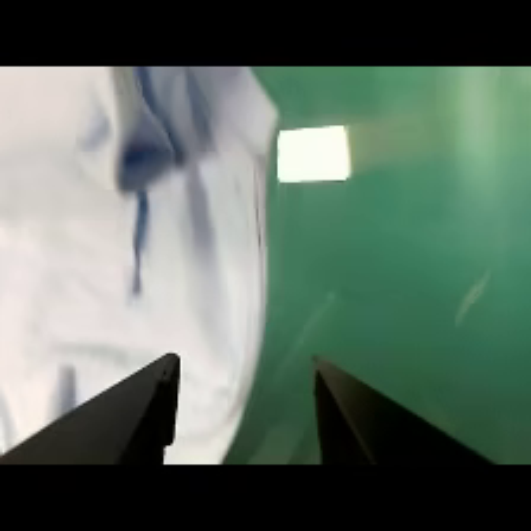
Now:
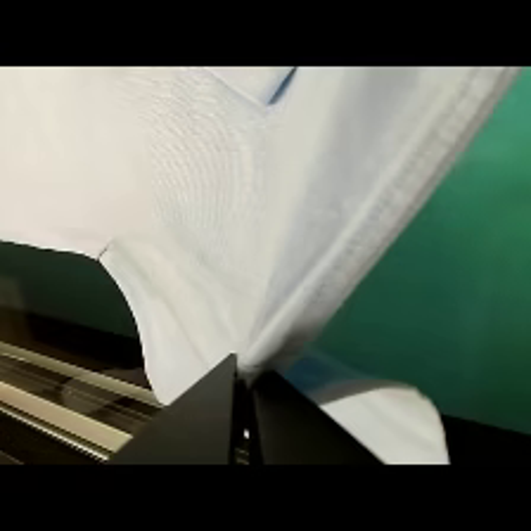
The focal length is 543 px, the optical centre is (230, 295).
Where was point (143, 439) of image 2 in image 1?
on the gripper
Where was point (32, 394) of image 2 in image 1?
out of view
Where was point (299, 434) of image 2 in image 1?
on the gripper
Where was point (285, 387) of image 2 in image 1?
on the gripper
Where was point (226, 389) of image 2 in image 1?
on the gripper
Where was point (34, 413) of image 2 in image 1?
out of view
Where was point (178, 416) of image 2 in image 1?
on the gripper
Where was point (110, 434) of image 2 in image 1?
out of view
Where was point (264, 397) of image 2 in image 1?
on the gripper
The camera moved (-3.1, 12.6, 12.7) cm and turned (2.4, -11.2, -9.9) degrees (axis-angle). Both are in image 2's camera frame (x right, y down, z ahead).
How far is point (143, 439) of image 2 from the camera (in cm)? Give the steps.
Same point in image 1: it moves with the camera, so can't triangulate
Estimated depth ≈ 10.8 cm
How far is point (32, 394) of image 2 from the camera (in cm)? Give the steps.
Same point in image 1: out of view, so can't triangulate
Estimated depth ≈ 47.4 cm
